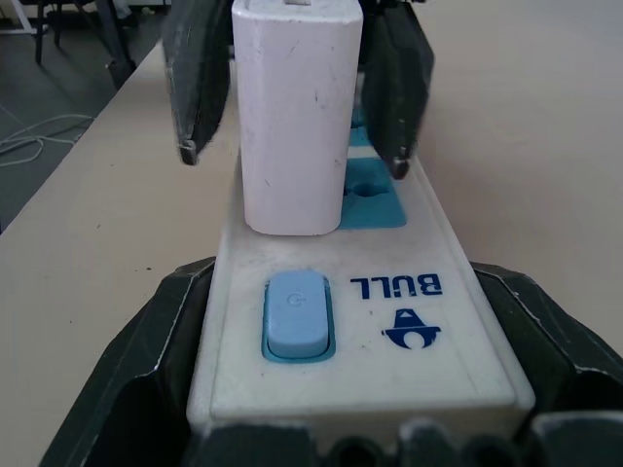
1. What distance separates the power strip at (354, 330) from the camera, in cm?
7.2 cm
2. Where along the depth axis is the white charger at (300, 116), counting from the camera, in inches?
3.0 in
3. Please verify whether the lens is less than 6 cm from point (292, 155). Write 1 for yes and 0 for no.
0
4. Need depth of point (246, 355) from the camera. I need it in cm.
6.7 cm
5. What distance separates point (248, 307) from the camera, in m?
0.075 m
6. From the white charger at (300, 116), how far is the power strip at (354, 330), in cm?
4.3 cm
